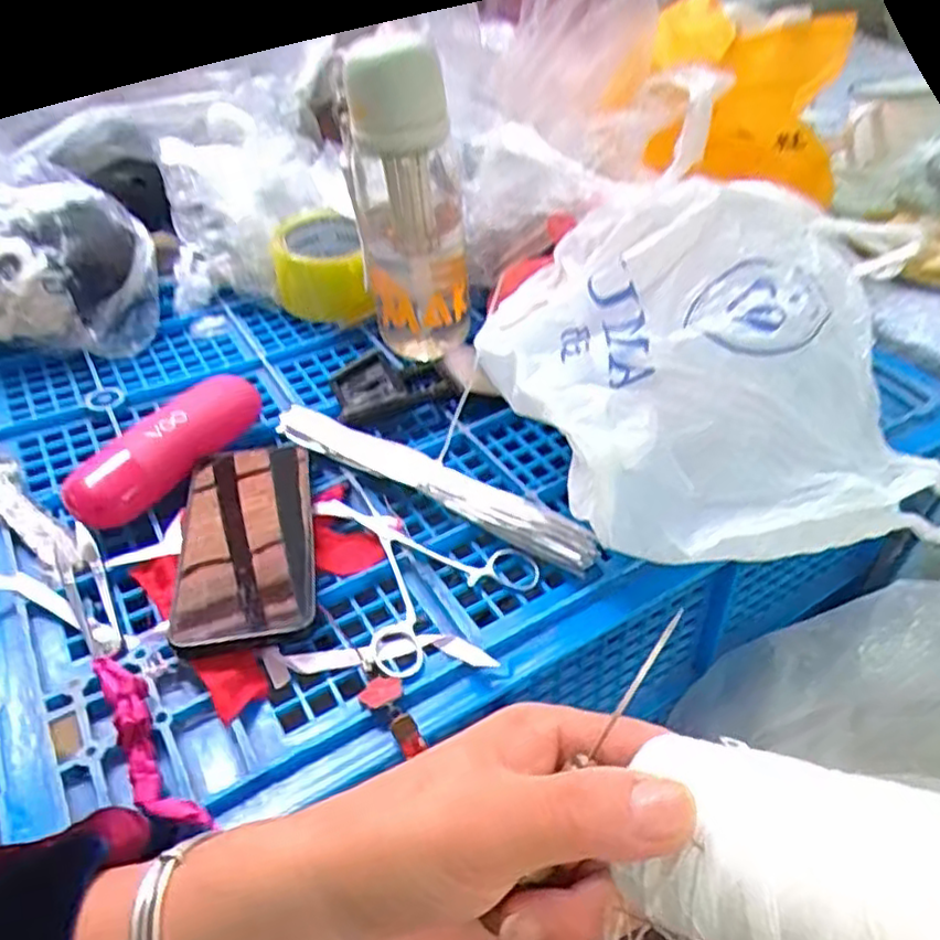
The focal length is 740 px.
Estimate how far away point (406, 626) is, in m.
0.46
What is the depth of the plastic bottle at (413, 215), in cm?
59.8
